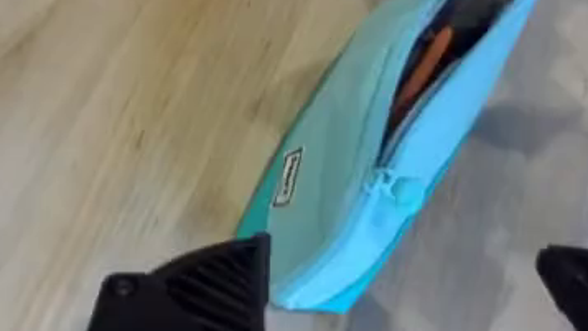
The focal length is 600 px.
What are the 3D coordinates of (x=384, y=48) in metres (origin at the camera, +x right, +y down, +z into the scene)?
(0.043, -0.056, 0.294)

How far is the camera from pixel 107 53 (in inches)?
14.21

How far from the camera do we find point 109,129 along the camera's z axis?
34.3cm

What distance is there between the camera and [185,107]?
361 millimetres

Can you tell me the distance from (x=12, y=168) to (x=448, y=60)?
0.27 meters

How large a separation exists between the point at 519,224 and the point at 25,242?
0.30m

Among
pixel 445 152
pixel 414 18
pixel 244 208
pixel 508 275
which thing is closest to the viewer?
pixel 414 18

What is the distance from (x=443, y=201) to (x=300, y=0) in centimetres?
16.5

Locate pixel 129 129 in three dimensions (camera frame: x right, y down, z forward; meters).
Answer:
(-0.095, -0.021, 0.346)

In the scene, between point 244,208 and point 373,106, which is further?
point 244,208

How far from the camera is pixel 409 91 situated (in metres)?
0.36

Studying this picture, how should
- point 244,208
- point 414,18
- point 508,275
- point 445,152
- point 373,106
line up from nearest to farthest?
point 373,106
point 414,18
point 445,152
point 244,208
point 508,275

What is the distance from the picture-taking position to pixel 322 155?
28.8 centimetres

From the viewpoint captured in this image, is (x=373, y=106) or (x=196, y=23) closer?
(x=373, y=106)

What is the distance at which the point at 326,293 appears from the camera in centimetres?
30.8

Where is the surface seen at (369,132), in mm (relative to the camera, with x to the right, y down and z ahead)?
(34, -15, 272)

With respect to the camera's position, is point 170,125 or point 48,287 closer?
point 48,287

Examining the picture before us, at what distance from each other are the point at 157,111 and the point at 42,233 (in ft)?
0.32

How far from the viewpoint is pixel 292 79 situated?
0.39 m

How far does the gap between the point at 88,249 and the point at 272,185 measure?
4.12 inches

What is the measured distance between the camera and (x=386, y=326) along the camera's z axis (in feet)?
1.13

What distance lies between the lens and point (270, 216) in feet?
1.03

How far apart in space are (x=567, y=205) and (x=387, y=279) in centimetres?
14.6
